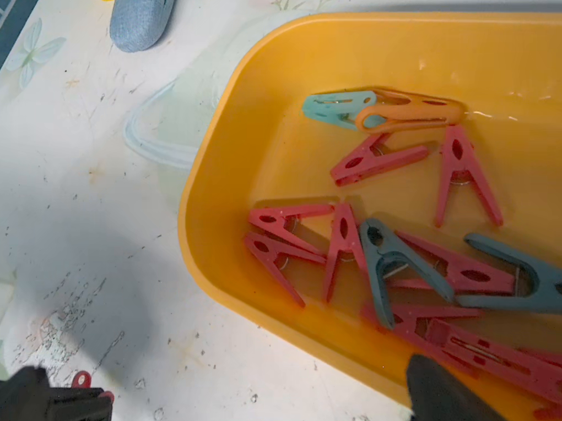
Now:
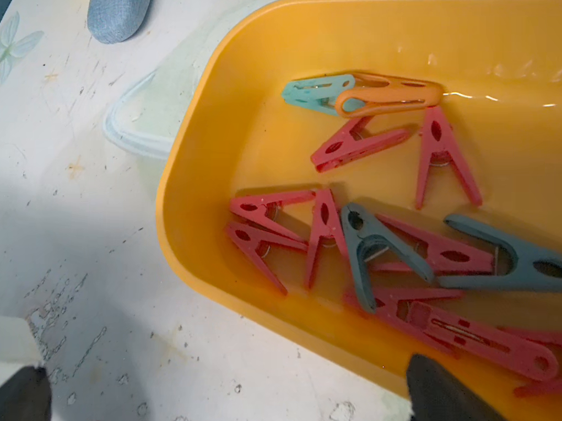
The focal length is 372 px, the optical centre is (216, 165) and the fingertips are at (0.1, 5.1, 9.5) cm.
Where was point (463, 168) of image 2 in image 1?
[484, 188]
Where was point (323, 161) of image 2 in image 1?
[343, 176]
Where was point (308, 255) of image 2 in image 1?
[327, 268]
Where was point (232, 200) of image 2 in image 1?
[251, 210]
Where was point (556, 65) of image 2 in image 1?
out of view
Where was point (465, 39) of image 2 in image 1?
[487, 61]
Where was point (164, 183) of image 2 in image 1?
[187, 191]
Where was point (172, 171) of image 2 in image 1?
[195, 180]
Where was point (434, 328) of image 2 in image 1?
[453, 346]
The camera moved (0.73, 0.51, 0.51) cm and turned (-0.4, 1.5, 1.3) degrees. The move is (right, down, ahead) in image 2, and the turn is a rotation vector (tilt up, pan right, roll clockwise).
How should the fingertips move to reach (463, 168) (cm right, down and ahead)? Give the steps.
Match in image 1: (484, 188)
Lens distortion: small, but non-square pixels can throw off triangulation
Depth ≈ 19.9 cm
Right of the camera = (x - centre x) * depth / focal length = (463 - 216) * 19.9 / 372 = 13.2 cm
Down from the camera = (y - centre y) * depth / focal length = (168 - 165) * 19.9 / 372 = 0.2 cm
From the fingertips = (right, down, depth) - fingertips = (13.2, 0.2, 19.9) - (0.1, 5.1, 9.5) = (13.1, -4.9, 10.4) cm
Would closing now pinch that exact spot? no
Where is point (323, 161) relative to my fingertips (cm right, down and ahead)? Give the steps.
Match in image 1: (343, 176)
Lens distortion: small, but non-square pixels can throw off triangulation
Depth ≈ 23.4 cm
Right of the camera = (x - centre x) * depth / focal length = (323 - 216) * 23.4 / 372 = 6.7 cm
Down from the camera = (y - centre y) * depth / focal length = (161 - 165) * 23.4 / 372 = -0.3 cm
From the fingertips = (right, down, depth) - fingertips = (6.7, -0.3, 23.4) - (0.1, 5.1, 9.5) = (6.6, -5.4, 13.9) cm
Would closing now pinch that exact spot? no
